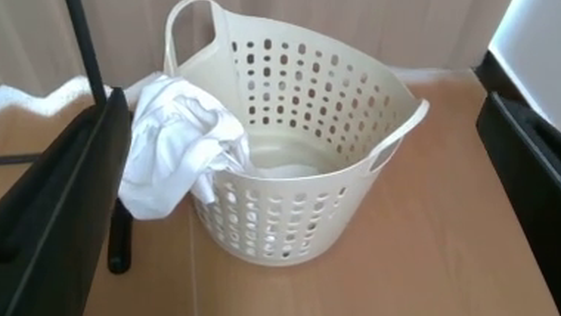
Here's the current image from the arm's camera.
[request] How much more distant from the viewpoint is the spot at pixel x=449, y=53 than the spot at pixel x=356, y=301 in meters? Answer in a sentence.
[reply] Relative to the camera, the spot at pixel x=449, y=53 is deeper than the spot at pixel x=356, y=301 by 0.422 metres.
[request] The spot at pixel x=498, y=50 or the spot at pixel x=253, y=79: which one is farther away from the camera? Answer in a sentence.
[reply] Of the spot at pixel x=498, y=50 and the spot at pixel x=253, y=79, the one sitting further away is the spot at pixel x=498, y=50.
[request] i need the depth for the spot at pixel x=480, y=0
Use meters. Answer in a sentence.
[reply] By my estimate, the spot at pixel x=480, y=0 is 1.173 metres from the camera.
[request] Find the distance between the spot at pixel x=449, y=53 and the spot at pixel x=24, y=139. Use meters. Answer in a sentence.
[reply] In the real scene, the spot at pixel x=449, y=53 and the spot at pixel x=24, y=139 are separated by 1.093 metres, point to point.
